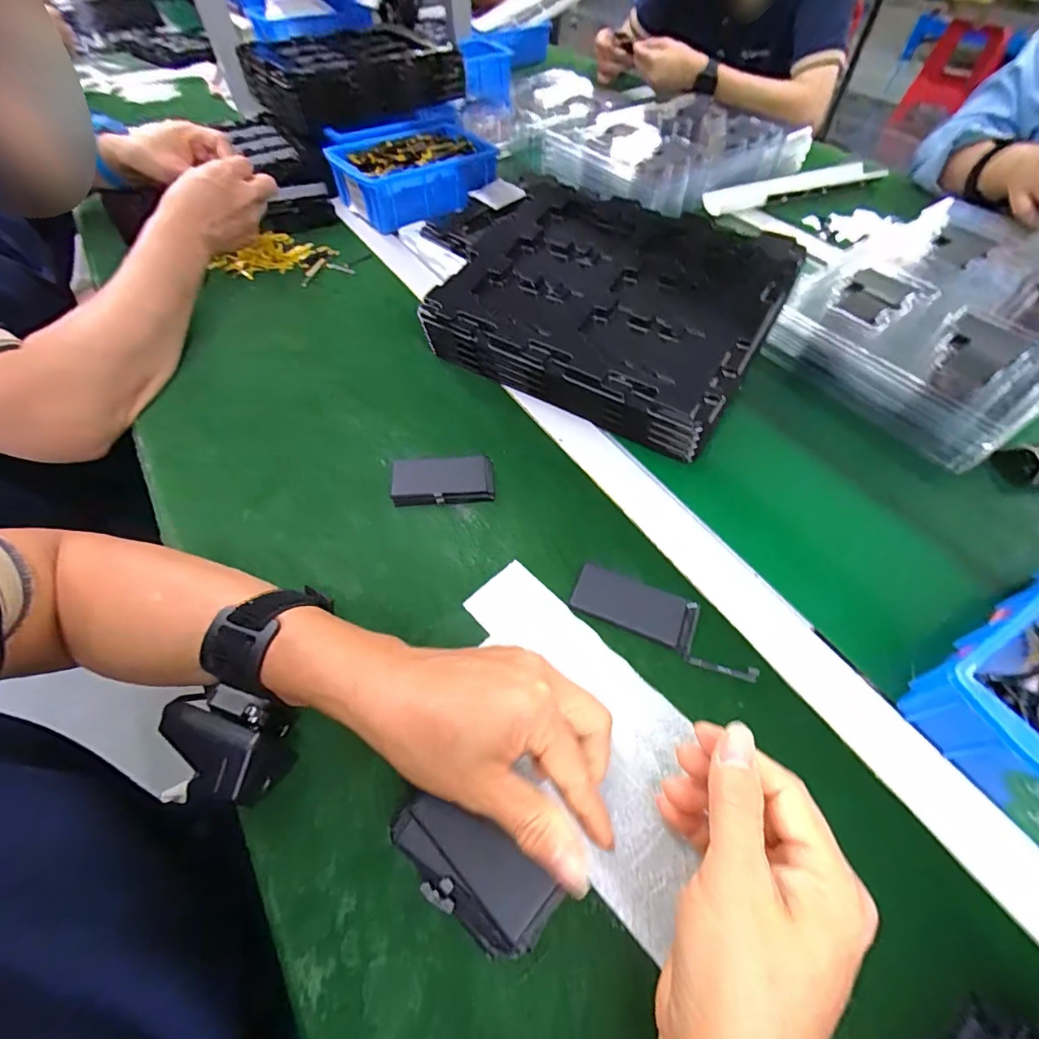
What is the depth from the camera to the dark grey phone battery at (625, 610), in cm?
32.0
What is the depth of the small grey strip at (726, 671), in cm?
29.6
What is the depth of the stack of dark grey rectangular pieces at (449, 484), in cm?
37.1
